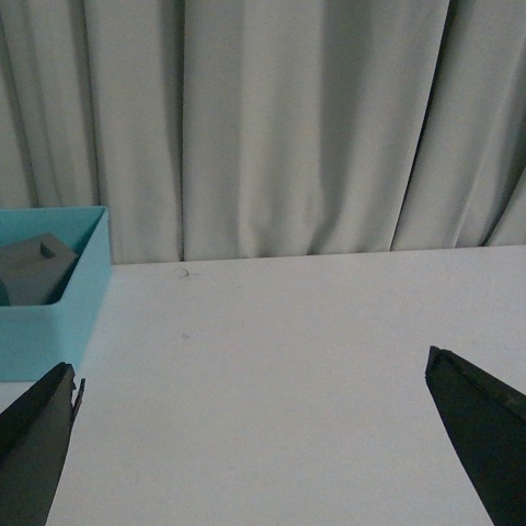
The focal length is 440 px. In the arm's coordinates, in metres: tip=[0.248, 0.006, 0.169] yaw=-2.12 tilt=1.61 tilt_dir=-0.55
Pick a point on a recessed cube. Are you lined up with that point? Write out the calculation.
Recessed cube: pixel (27, 271)
Spot straight below the gripper: below the image
Error right in the image ≈ -0.207 m
Error up in the image ≈ 0.355 m
Image right, in the arm's axes = (cos(yaw), sin(yaw)) = (cos(-2.12), sin(-2.12)) = (-0.522, -0.853)
Image up, in the arm's axes = (-sin(yaw), cos(yaw)) = (0.853, -0.522)
Move = error right × image right + error up × image up = -0.207 × (-0.522, -0.853) + 0.355 × (0.853, -0.522) = (0.411, -0.009) m
Target = tip + move = (0.248, 0.006) + (0.411, -0.009) = (0.659, -0.003) m
Length of the move = √(0.411² + (-0.009)²) = 0.411 m
Lined up (within 0.02 m)? 0.411 ≥ 0.02, so no
